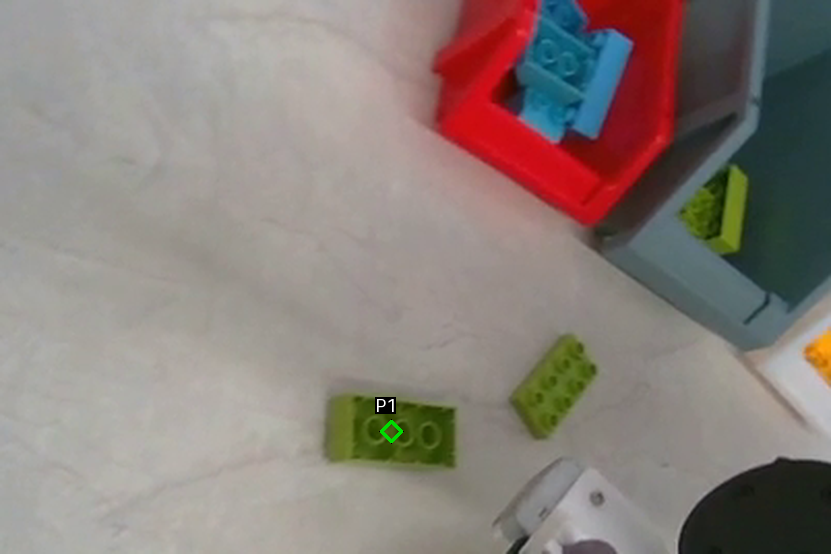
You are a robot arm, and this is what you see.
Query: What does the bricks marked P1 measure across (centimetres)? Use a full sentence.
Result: To grasp the bricks marked P1, the gripper must open about 3.2cm.
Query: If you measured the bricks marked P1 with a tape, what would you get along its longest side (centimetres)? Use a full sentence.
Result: The real-world length of the bricks marked P1 comes to approximately 6.7cm.
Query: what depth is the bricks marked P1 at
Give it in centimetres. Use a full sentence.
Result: The distance between the camera and the bricks marked P1 comes out to 38.8cm.
